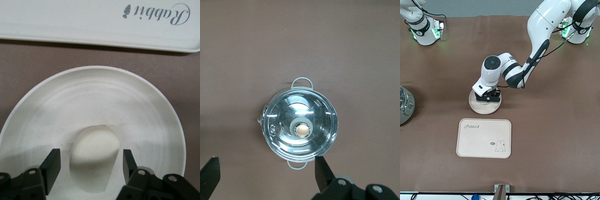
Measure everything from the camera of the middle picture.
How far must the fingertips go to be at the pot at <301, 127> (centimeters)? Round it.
around 32 cm
